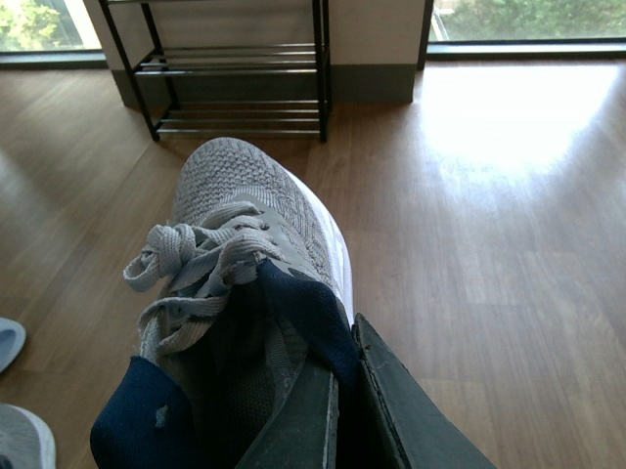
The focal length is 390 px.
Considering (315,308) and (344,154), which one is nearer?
(315,308)

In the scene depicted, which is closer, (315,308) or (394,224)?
(315,308)

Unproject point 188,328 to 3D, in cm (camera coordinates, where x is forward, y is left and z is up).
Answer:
(11.4, 3.6, -2.6)

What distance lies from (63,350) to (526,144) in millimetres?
1158

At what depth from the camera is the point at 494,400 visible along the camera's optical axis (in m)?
0.560

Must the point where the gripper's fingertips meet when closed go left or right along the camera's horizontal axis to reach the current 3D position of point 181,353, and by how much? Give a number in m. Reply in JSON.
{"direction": "left", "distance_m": 0.048}

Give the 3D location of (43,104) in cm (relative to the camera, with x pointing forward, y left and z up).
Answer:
(139.0, 97.0, 48.7)

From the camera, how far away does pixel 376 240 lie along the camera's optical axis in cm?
79.7

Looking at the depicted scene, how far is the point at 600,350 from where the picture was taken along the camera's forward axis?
0.607 meters

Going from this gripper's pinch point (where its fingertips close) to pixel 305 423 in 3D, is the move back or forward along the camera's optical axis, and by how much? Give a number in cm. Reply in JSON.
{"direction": "back", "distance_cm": 3.8}

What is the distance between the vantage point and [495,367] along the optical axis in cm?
59.2

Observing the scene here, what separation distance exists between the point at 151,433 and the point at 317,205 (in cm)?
11.0

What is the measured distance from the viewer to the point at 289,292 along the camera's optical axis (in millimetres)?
87

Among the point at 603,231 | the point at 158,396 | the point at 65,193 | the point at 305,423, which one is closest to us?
the point at 305,423

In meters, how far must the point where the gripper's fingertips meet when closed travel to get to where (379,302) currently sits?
0.604

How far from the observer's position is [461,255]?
758 millimetres

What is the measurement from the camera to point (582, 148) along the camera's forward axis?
3.308 ft

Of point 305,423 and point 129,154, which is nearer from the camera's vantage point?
point 305,423

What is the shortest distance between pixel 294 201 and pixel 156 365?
0.086 m

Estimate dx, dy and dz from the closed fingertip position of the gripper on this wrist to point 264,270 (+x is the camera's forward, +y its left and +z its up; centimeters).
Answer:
(0.2, 2.1, 1.4)

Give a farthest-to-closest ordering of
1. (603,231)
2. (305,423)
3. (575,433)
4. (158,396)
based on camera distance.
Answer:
(603,231) → (575,433) → (158,396) → (305,423)

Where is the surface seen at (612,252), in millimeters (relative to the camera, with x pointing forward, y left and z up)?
(744, -579, -26)

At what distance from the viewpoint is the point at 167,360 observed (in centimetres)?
11.6

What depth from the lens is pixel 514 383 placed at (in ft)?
1.886

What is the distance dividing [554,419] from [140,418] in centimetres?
61.3

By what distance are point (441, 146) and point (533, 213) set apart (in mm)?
319

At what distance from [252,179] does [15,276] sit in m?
0.863
